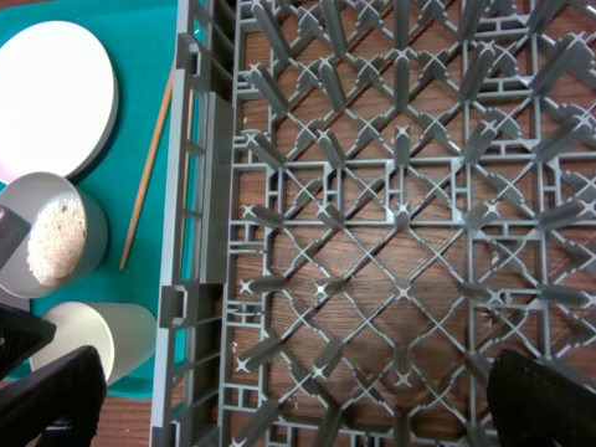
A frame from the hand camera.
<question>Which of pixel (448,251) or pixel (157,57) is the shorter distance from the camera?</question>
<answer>pixel (448,251)</answer>
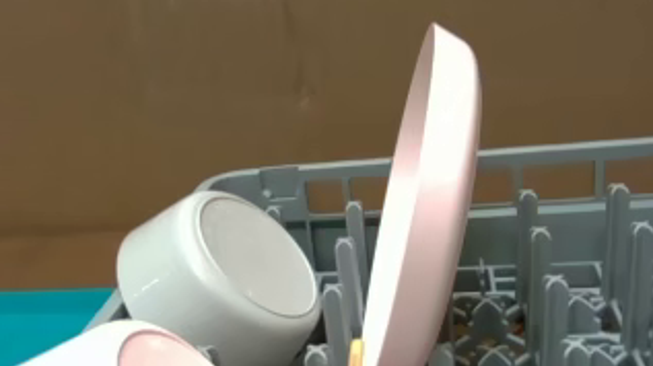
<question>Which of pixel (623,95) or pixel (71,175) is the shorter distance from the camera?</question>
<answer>pixel (623,95)</answer>
